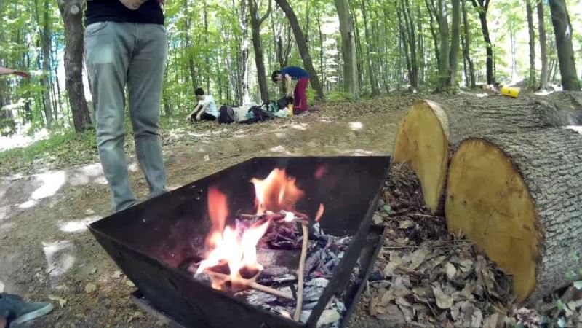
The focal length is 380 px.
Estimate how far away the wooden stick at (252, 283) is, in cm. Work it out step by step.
Endpoints: (206, 269), (291, 296)
Physical size ≈ 37.6 cm
Apparent size = √((291 - 206)² + (296 - 269)²) = 89 px
Depth = focal length · physical size / apparent size = 380 · 37.6 / 89 = 160.5 cm
